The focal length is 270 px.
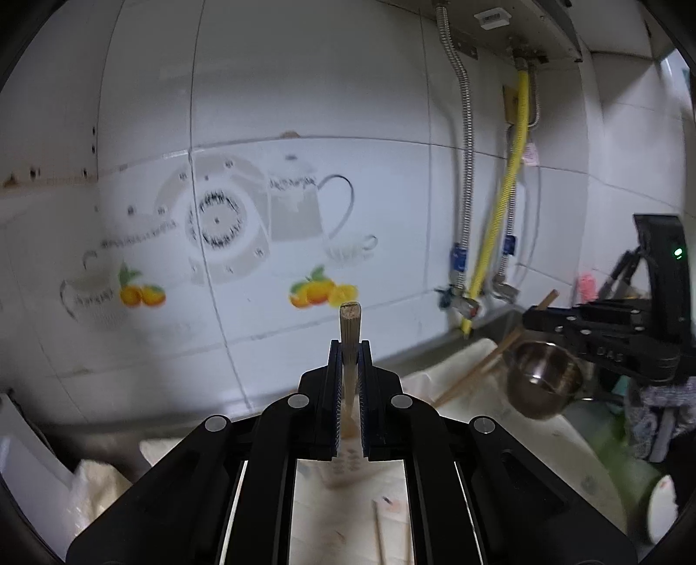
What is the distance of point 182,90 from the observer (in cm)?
19.7

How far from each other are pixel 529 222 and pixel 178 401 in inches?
30.96

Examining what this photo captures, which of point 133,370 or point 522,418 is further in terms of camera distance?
point 522,418

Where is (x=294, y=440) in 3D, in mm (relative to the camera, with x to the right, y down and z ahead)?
(-15, 44, 63)

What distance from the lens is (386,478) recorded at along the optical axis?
0.339 metres

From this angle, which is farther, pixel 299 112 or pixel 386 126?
pixel 386 126

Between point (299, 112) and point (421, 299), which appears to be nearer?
point (299, 112)

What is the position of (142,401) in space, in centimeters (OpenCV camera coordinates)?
(-32.3, 18.8, 29.0)

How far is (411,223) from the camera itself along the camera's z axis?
0.395 m

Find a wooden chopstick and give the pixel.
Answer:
[350,317]

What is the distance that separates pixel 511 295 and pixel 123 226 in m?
0.640

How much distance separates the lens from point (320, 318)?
0.382 metres

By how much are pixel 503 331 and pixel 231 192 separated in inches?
26.76

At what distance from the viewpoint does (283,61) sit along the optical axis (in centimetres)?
23.4

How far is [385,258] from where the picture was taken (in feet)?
1.298

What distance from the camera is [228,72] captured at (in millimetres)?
212

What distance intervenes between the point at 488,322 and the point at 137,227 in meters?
0.670

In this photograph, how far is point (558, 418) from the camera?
377 millimetres
